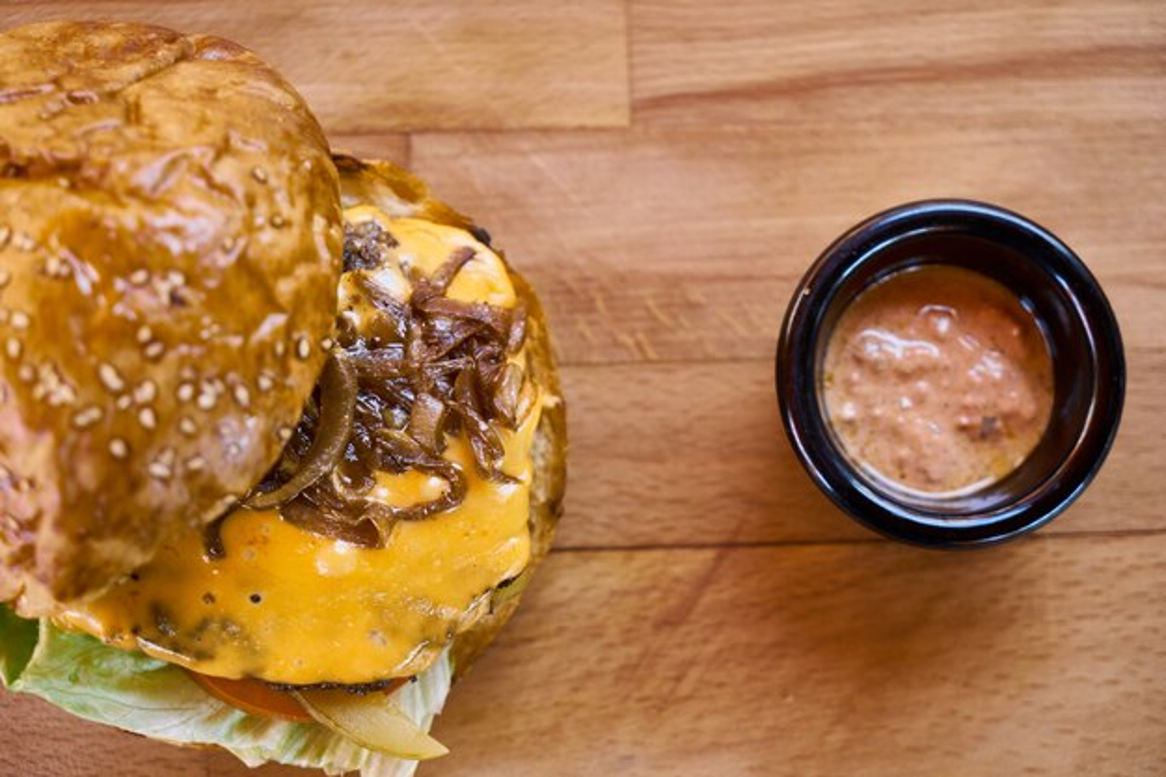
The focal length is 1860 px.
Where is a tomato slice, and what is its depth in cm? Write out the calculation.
Pixel: (252, 697)
Endpoints: (189, 673), (311, 718)
Apparent span = √((311 - 189)² + (718 - 673)²) = 130 px
Physical span ≈ 2.7 cm
Depth = focal length × physical span / apparent span = 1860 × 2.7 / 130 = 38.6 cm
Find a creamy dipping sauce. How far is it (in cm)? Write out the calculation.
Pixel: (937, 381)
Endpoints: (831, 332), (1045, 425)
Apparent span = √((1045 - 831)² + (425 - 332)²) = 233 px
Physical span ≈ 4.9 cm
Depth = focal length × physical span / apparent span = 1860 × 4.9 / 233 = 39.1 cm
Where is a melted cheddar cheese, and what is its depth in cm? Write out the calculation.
Pixel: (339, 580)
Endpoints: (205, 673), (522, 356)
Apparent span = √((522 - 205)² + (673 - 356)²) = 448 px
Physical span ≈ 8.7 cm
Depth = focal length × physical span / apparent span = 1860 × 8.7 / 448 = 36.1 cm
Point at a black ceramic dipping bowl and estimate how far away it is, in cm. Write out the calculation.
Pixel: (1064, 338)
Endpoints: (852, 230), (1071, 502)
Apparent span = √((1071 - 852)² + (502 - 230)²) = 349 px
Physical span ≈ 7.2 cm
Depth = focal length × physical span / apparent span = 1860 × 7.2 / 349 = 38.4 cm
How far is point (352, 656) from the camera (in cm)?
36.2
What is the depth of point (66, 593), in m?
0.31
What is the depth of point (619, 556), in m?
0.41
